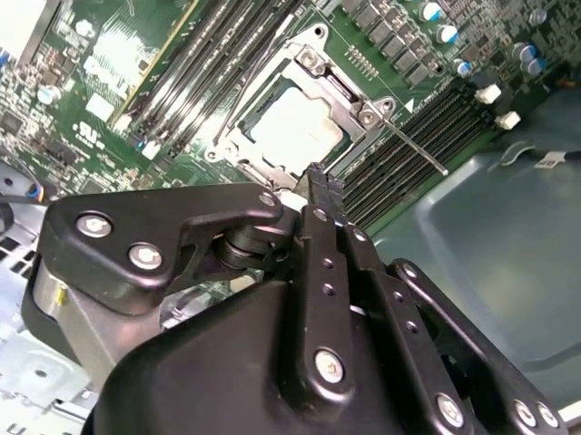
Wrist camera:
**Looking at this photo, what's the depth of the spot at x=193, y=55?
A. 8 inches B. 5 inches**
A.

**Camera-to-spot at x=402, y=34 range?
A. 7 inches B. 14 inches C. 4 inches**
A.

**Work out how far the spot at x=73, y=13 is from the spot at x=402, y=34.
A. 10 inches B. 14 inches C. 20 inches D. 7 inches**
D.

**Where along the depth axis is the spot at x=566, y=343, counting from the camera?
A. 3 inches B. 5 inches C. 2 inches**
B.

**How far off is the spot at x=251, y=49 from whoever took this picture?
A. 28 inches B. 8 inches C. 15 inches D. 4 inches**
B.

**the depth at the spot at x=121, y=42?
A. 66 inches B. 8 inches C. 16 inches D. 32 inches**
B.

